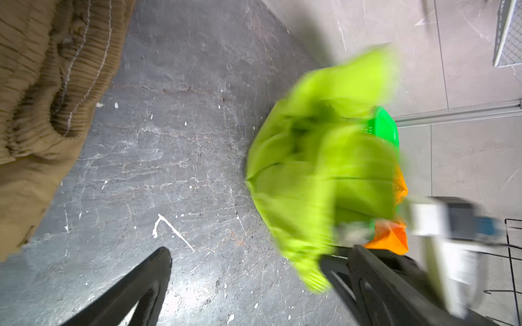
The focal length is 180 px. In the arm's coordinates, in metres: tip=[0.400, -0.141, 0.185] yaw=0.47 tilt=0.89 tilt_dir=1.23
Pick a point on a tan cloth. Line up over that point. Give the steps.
Tan cloth: pixel (62, 38)
Where the gripper would land: (162, 212)
Error right in the image ≈ -0.092 m
Error up in the image ≈ 0.151 m
Image right, in the arm's axes = (cos(yaw), sin(yaw)) = (cos(0.47), sin(0.47)) = (0.892, 0.453)
Image up, in the arm's axes = (-sin(yaw), cos(yaw)) = (-0.453, 0.892)
Move = error right × image right + error up × image up = -0.092 × (0.892, 0.453) + 0.151 × (-0.453, 0.892) = (-0.150, 0.093) m
Goal = tip + move = (0.400, -0.141) + (-0.150, 0.093) = (0.250, -0.048) m
Distance to move = √((-0.150)² + 0.093²) = 0.176 m
Lined up before the move (within 0.02 m)? 0.176 ≥ 0.02, so no
